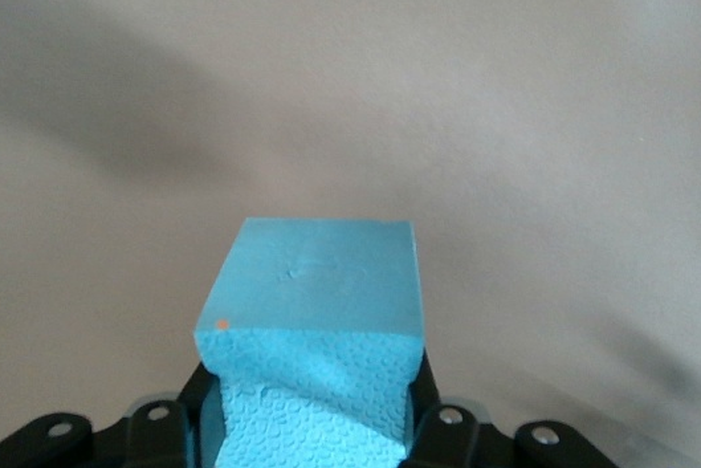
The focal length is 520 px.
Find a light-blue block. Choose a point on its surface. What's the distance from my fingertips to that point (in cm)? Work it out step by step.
Where the fingertips would meet: at (317, 385), depth ≈ 16.4 cm
Light-blue block: at (309, 330), depth ≈ 12.6 cm
Forward = object depth − fingertip depth = 12.6 − 16.4 = -3.8 cm
Right of the fingertips ≈ 0.0 cm
Down from the fingertips ≈ -2.8 cm
Total distance = √(forward² + right² + down²) = √((-3.8)² + 0.0² + (-2.8)²) = 4.7 cm
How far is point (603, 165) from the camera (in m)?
0.37
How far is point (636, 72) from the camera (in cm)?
35.1
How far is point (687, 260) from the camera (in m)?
0.42
